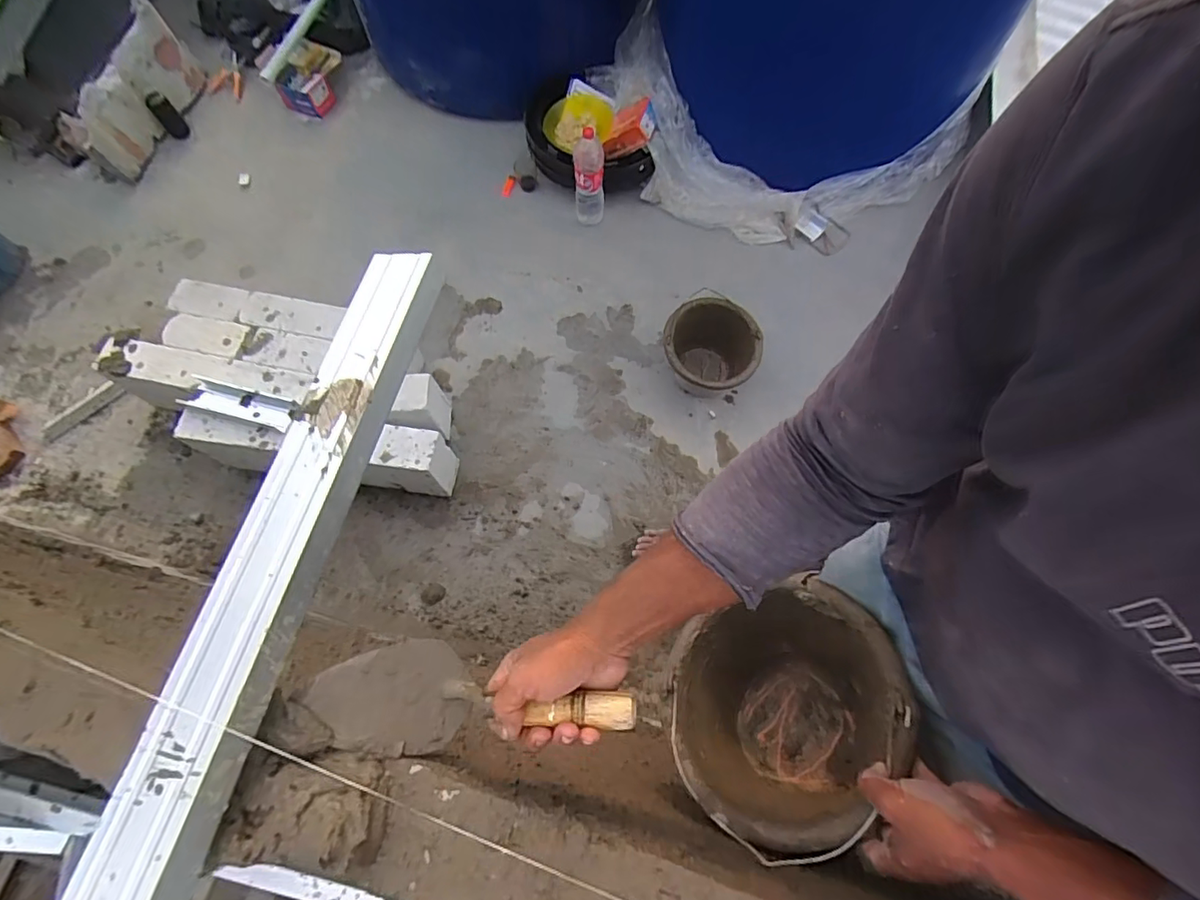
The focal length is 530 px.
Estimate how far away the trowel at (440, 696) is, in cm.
46.7
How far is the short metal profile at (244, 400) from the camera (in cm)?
122.9
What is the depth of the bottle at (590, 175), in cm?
152.2
